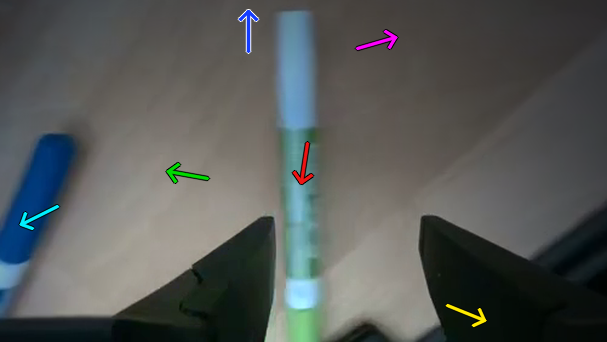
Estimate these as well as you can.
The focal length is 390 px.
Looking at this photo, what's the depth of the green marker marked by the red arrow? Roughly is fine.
117 millimeters
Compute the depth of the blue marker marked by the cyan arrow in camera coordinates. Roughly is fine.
128 millimeters
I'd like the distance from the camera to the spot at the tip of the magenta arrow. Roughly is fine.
108 millimeters
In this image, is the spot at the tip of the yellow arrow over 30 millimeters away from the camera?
yes
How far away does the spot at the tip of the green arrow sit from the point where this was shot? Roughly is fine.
130 millimeters
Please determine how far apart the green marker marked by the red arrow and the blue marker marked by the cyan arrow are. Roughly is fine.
93 millimeters
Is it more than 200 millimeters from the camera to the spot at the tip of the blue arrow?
no
